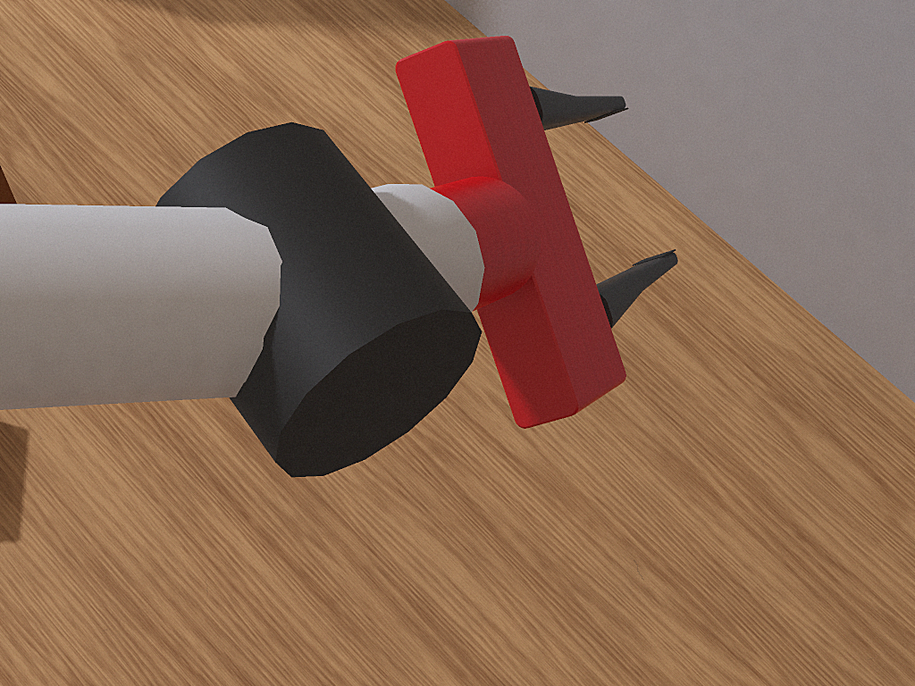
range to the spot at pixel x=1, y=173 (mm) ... 1027
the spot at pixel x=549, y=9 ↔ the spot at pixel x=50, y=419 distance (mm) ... 399
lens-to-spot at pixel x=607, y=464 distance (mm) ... 1022
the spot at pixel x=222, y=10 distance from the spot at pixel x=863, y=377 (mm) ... 498
